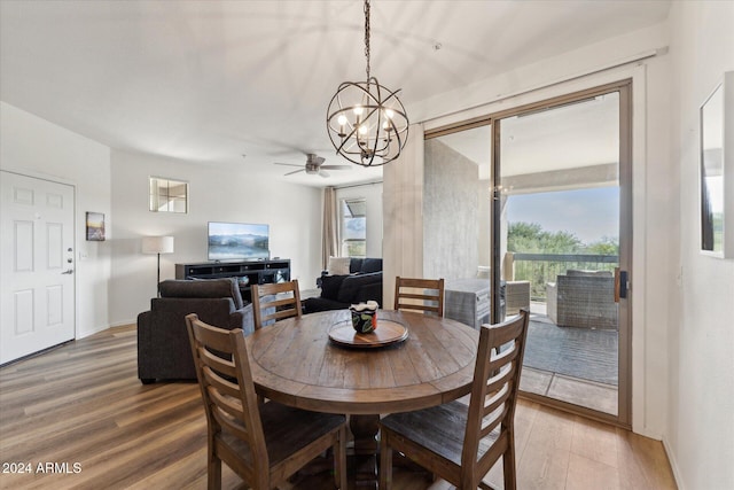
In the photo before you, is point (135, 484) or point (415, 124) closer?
point (135, 484)

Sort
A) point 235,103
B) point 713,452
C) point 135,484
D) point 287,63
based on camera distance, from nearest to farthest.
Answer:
1. point 713,452
2. point 135,484
3. point 287,63
4. point 235,103

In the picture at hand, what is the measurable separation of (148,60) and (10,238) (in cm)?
263

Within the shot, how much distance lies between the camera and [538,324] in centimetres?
258

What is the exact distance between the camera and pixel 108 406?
2.38 m

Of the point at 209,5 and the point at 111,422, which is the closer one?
the point at 209,5

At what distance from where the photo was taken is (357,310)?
5.32ft

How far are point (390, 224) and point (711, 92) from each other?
242cm

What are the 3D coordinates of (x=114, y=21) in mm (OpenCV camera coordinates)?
(-1595, -1410, 1944)

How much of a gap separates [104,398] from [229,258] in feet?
12.0

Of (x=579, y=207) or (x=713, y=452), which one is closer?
(x=713, y=452)

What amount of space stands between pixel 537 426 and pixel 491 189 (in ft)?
6.00

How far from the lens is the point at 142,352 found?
108 inches

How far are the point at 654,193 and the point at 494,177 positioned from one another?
105 centimetres

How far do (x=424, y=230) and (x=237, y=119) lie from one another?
248 cm

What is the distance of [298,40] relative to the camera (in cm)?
216

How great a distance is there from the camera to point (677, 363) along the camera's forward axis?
1784 millimetres

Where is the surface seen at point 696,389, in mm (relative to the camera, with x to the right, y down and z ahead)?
(1529, 670, 1430)

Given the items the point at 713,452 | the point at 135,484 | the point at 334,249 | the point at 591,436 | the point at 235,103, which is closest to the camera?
the point at 713,452

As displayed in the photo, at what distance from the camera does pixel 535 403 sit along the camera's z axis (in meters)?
2.42

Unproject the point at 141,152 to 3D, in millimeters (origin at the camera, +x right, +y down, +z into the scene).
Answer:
(-3477, -1433, 4758)

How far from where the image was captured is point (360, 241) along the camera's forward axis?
24.4ft

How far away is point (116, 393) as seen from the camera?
2592 mm
